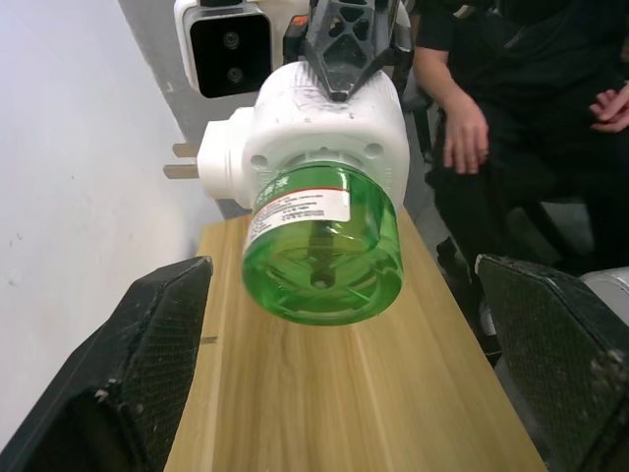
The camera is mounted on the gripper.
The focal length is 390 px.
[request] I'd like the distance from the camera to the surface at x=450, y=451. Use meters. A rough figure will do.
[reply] 0.29 m
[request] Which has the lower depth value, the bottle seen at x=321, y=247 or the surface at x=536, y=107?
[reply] the bottle seen at x=321, y=247
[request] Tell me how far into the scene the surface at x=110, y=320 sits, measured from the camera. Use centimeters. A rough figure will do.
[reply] 7 cm
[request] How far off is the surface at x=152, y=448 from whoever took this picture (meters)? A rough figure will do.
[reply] 0.07 m
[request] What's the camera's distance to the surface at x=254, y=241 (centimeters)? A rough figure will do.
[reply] 10 cm
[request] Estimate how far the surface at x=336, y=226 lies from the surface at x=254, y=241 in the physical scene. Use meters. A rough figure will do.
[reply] 0.02 m
